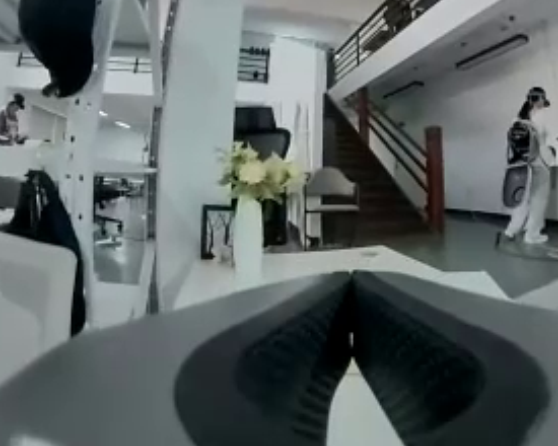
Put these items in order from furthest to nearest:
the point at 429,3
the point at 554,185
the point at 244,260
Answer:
the point at 429,3 > the point at 554,185 > the point at 244,260

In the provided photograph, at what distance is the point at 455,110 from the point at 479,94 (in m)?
0.524

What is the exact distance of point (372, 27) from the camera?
14.985 ft

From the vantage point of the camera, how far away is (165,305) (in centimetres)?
96.1

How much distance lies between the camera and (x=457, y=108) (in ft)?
12.685

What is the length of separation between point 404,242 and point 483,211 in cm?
170.1

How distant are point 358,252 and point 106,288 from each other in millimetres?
801

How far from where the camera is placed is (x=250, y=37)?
568.2cm

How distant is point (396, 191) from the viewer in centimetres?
388.1

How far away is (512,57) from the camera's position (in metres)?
2.769

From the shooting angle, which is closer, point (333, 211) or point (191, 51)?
point (191, 51)

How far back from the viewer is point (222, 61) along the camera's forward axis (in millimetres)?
871

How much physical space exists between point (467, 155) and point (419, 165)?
106.0 cm

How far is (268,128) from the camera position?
5.784 ft

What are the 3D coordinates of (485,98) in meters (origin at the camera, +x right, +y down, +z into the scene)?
(2.823, -1.589, 3.318)

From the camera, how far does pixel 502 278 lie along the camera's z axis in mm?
1785

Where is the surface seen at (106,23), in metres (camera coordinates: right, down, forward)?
(-0.307, -0.304, 0.423)

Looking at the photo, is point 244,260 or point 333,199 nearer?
point 244,260

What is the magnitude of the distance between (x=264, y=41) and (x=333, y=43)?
5.076ft

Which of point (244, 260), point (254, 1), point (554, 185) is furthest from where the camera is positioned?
point (254, 1)

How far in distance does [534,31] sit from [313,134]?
10.139ft

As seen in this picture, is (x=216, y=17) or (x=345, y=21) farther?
(x=345, y=21)

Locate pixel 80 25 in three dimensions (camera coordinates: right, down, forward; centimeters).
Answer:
(-32.2, -27.0, 38.0)
